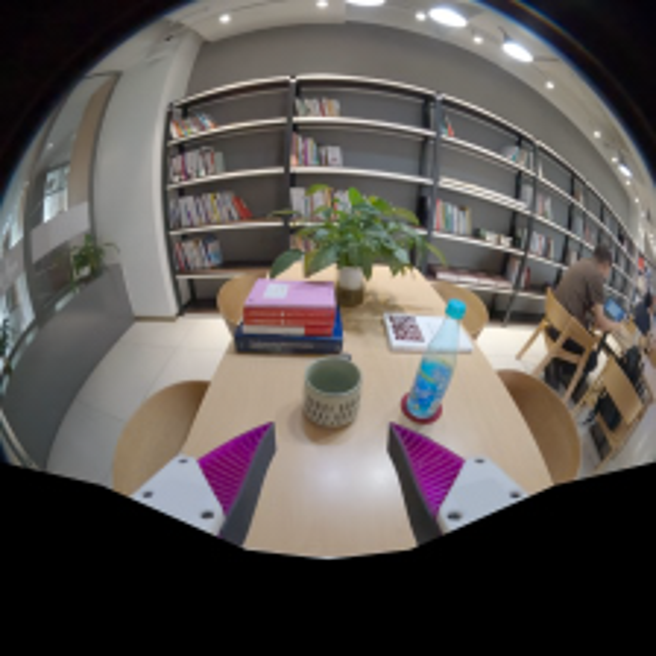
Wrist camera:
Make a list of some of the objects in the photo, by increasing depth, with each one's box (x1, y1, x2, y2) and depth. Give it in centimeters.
1. blue plastic bottle: [401, 299, 466, 422]; 41.6 cm
2. wooden chair: [114, 381, 208, 495]; 45.7 cm
3. ceramic cup: [305, 357, 360, 428]; 48.3 cm
4. dark blue book: [234, 308, 343, 354]; 58.2 cm
5. pink book: [243, 278, 337, 310]; 59.7 cm
6. white QR code sign: [264, 284, 290, 299]; 61.4 cm
7. wooden chair: [433, 281, 489, 340]; 93.3 cm
8. wooden chair: [217, 275, 264, 334]; 100.0 cm

